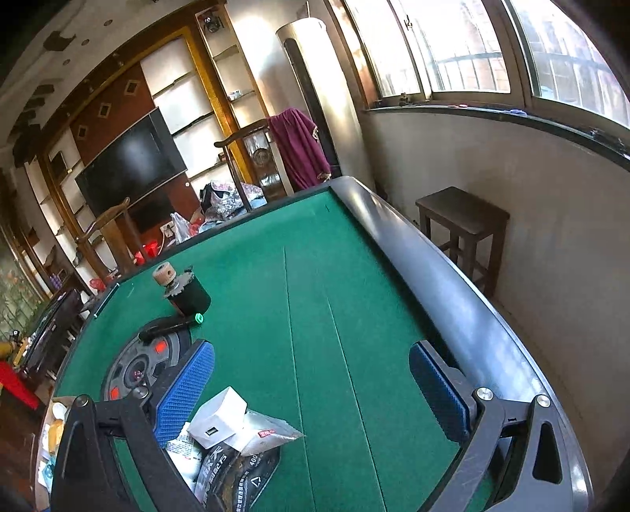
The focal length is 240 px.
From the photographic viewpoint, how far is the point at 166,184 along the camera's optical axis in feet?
6.133

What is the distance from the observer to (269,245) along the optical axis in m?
0.435

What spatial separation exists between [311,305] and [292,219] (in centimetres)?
26.3

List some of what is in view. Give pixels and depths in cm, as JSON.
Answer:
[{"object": "padded table rail", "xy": [433, 276], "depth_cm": 24.2}, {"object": "charger", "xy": [221, 418], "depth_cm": 14.8}, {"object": "wooden stool", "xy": [465, 221], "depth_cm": 75.2}]

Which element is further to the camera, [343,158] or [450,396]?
[343,158]

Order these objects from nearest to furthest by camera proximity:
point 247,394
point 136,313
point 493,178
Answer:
point 247,394 < point 136,313 < point 493,178

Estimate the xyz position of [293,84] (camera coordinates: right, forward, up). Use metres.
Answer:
(-0.134, 1.445, 1.437)

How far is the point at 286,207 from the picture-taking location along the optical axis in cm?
56.4

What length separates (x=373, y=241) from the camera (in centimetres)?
34.3

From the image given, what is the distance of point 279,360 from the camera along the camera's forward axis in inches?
9.20

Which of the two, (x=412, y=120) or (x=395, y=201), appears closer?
(x=412, y=120)

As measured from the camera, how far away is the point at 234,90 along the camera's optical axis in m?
1.508

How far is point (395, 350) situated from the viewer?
200 mm

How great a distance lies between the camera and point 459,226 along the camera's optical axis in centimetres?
74.5

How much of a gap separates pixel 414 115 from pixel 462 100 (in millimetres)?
309

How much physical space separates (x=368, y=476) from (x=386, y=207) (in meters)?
0.388

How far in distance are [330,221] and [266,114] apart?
173.7 centimetres

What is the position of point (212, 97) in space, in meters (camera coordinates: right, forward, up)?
(-0.821, 1.513, 1.453)
